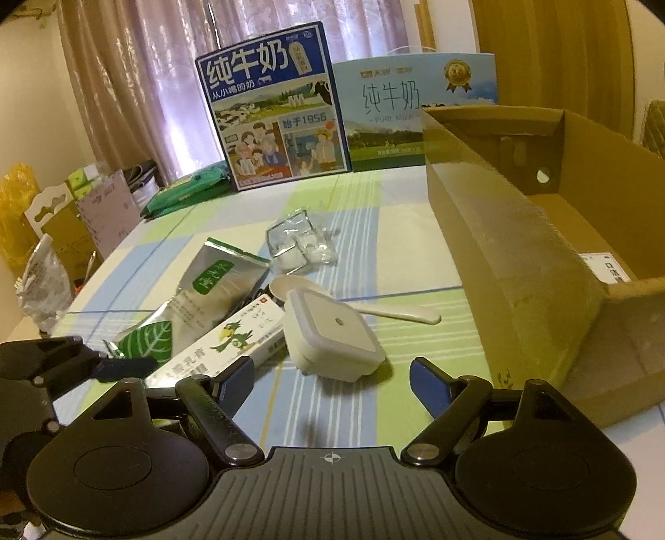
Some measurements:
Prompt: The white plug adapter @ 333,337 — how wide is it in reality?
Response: approximately 0.074 m

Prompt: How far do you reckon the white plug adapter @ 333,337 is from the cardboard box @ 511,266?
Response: approximately 0.113 m

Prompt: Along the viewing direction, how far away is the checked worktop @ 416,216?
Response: approximately 0.371 m

